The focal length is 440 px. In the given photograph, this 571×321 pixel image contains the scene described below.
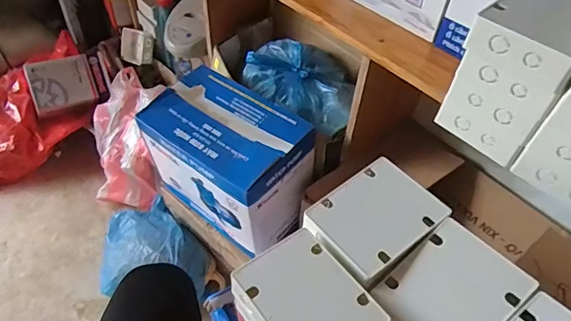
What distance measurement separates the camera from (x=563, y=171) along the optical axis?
52.1 cm

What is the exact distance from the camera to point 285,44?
1.040 m

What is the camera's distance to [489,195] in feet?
2.892

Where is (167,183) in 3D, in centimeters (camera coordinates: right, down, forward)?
(-29.2, 5.6, 105.9)

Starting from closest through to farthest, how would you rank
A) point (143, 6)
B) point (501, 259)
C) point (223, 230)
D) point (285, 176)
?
point (501, 259) < point (285, 176) < point (223, 230) < point (143, 6)

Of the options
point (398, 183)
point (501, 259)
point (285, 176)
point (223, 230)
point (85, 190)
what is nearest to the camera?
point (501, 259)

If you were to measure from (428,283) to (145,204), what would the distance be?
3.089 ft

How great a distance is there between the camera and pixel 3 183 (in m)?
1.344

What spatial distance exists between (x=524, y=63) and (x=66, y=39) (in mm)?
1496

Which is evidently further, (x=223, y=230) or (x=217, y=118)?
(x=223, y=230)

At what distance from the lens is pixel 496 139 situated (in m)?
0.565

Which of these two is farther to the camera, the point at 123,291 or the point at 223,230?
the point at 223,230

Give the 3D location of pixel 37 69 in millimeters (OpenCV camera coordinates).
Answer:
(-752, -278, 1259)

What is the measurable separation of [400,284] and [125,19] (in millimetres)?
1403

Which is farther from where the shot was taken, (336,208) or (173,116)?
(173,116)

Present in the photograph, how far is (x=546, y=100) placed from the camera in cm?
49.5

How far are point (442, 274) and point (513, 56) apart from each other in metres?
0.237

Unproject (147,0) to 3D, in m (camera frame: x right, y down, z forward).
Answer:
(-0.476, -0.550, 1.471)

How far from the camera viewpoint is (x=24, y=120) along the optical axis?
128.4 centimetres

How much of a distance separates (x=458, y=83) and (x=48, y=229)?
1.203 m

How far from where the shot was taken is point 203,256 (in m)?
1.054

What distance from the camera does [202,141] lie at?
2.796ft

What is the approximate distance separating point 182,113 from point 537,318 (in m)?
0.674
